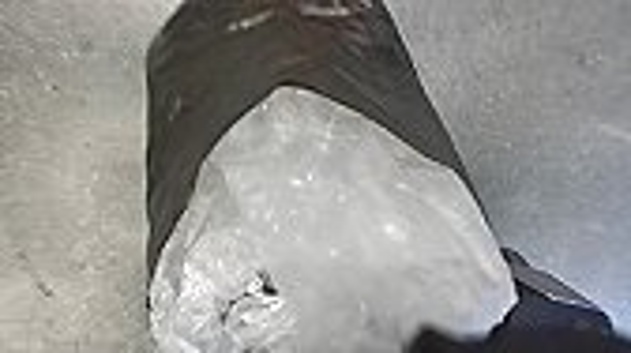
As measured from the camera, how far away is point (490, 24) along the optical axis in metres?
0.746

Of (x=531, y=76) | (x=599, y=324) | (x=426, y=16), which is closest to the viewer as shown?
(x=599, y=324)

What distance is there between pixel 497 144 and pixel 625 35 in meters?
0.483

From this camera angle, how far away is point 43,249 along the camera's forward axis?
0.563m

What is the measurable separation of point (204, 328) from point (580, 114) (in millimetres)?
1029

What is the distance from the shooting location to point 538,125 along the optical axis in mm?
834

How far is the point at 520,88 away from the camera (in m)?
0.798

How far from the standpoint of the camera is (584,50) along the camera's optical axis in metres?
0.846

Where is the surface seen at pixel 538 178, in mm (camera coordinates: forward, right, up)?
(858, 563, -4)

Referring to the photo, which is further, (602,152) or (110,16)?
(602,152)

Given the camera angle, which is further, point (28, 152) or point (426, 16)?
point (426, 16)

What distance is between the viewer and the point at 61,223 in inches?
22.24

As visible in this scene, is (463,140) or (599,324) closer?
(599,324)

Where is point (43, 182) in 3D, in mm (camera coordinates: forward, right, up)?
(548, -438, -9)

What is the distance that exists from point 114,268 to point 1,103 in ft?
1.016

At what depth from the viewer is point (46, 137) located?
21.20 inches

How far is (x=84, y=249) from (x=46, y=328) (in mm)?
150

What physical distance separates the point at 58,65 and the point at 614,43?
122.9 cm

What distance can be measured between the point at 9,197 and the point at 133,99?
0.805 ft

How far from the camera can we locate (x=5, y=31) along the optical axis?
1.650 feet

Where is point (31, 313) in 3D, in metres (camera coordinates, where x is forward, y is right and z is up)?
(0.572, -0.477, -0.231)

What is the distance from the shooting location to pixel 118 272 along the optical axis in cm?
59.9

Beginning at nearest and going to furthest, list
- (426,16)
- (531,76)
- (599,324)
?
(599,324) → (426,16) → (531,76)
